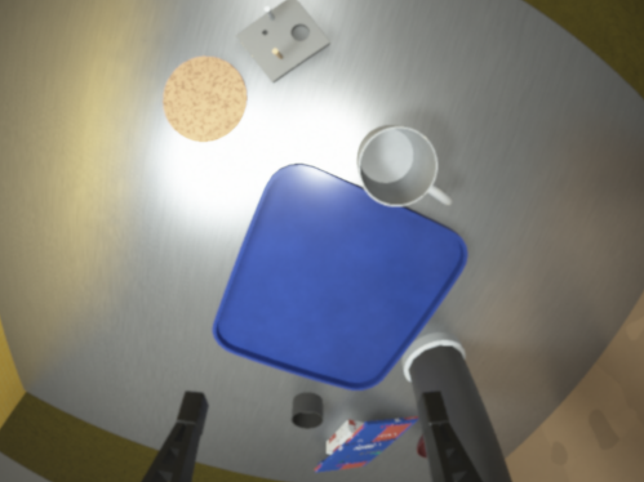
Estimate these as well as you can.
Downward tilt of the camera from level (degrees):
65 degrees
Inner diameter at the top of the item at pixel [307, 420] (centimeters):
4.5 cm
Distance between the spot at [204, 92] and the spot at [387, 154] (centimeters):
19.3 cm
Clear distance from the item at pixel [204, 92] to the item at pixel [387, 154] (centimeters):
11.5 cm
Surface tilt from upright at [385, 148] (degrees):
90 degrees
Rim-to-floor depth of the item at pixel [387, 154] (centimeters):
5.5 cm
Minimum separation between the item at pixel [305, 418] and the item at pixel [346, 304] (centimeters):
4.1 cm
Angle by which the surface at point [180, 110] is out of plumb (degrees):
90 degrees
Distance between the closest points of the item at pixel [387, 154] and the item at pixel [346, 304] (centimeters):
0.8 cm
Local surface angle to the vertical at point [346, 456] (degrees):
72 degrees
